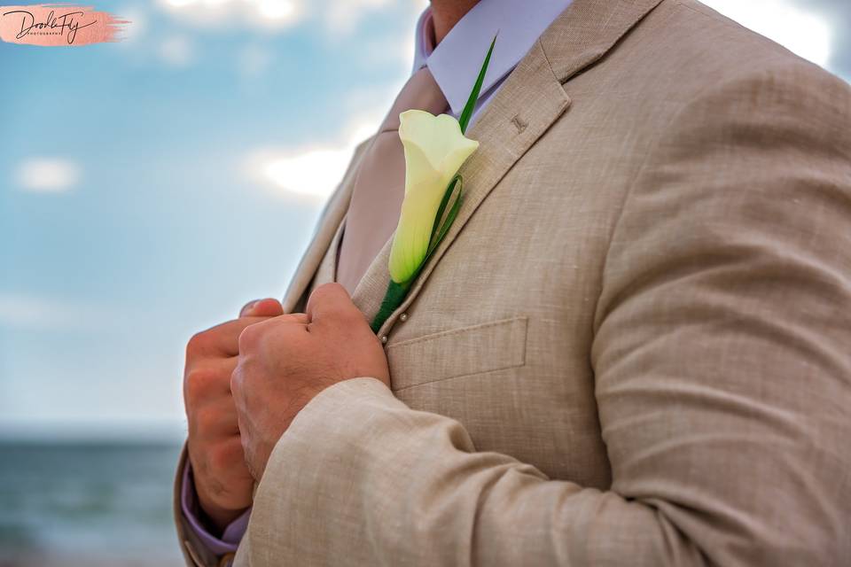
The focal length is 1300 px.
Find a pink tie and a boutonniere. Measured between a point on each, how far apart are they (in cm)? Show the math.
Pink tie: pixel (381, 182), depth ≈ 110.0 cm
Boutonniere: pixel (427, 190), depth ≈ 94.6 cm
Offset across the image ≈ 4.3 cm
Depth offset = 110.0 - 94.6 = 15.4 cm
Straight-line distance = sqrt(offset across the image^2 + depth offset^2) = sqrt(4.3^2 + 15.4^2) = 16.0 cm
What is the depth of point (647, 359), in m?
0.82
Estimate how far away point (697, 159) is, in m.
0.84
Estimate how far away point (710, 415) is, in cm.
79.2
